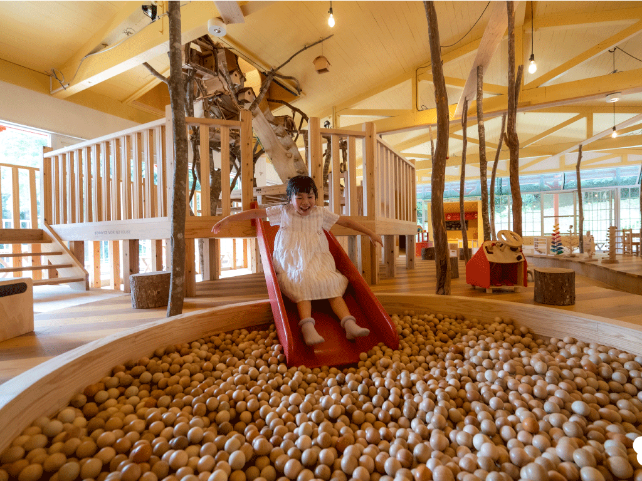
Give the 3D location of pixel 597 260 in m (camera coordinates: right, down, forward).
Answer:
(3.87, 0.28, 4.59)

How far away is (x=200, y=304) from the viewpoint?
79.1 inches

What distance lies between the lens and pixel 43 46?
3865mm

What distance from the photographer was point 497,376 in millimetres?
1154

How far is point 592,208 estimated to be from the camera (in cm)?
1160

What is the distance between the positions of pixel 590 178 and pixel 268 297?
13.6m

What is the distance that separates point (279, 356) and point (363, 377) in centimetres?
36

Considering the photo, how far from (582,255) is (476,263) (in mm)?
4225

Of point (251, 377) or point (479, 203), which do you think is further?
point (479, 203)

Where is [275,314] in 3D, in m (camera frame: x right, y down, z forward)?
(-0.20, 0.33, 1.51)

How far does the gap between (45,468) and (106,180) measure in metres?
2.80

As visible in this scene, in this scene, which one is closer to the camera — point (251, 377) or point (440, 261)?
point (251, 377)

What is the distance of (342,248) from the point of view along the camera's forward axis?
192cm

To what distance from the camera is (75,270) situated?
3.20m

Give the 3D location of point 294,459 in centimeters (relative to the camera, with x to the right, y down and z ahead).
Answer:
(-7, 54, 83)

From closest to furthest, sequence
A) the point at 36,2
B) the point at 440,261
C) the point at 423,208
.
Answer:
the point at 440,261, the point at 36,2, the point at 423,208

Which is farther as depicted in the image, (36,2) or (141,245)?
(141,245)

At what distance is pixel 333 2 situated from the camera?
4201 millimetres

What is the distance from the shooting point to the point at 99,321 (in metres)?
1.64

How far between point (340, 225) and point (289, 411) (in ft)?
4.58

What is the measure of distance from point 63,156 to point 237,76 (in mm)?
2003

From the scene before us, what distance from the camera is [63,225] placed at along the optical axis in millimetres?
3395

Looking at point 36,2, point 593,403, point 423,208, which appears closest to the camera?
point 593,403
